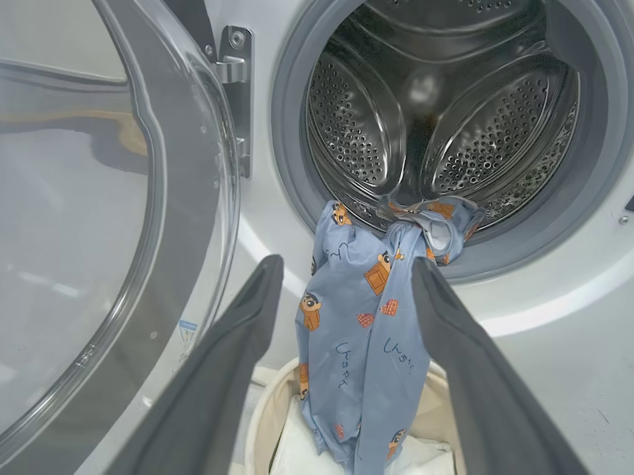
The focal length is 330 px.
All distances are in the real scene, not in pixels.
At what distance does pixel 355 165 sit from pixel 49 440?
62.6 centimetres

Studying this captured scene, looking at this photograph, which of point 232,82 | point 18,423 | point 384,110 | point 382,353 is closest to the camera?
point 18,423

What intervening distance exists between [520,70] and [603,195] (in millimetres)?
337

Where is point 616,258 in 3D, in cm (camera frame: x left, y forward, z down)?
(-31.6, 30.3, 2.3)

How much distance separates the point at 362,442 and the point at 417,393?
89 millimetres

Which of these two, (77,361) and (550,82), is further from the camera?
(550,82)

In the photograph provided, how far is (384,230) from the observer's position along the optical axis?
0.43 m

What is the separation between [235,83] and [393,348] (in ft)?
1.10

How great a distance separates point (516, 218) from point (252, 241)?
0.32m

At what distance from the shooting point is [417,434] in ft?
1.57

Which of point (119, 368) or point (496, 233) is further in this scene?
point (496, 233)

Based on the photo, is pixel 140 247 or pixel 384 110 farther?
pixel 384 110

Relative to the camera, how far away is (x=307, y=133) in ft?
1.16

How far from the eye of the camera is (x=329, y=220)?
0.37 metres

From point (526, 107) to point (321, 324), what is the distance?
1.724 ft

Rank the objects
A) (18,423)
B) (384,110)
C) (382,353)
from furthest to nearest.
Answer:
(384,110) > (382,353) > (18,423)

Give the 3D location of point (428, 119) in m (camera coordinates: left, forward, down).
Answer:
(-0.221, 0.617, -0.233)

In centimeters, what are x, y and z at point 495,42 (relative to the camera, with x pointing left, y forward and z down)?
(-28.3, 47.4, -31.2)

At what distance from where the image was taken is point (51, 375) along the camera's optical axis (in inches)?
9.41

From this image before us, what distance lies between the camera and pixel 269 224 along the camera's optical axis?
1.310 ft

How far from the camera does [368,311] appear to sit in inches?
15.50

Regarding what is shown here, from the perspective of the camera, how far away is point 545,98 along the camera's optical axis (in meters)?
0.51

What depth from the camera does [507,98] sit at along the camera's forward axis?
54.1cm
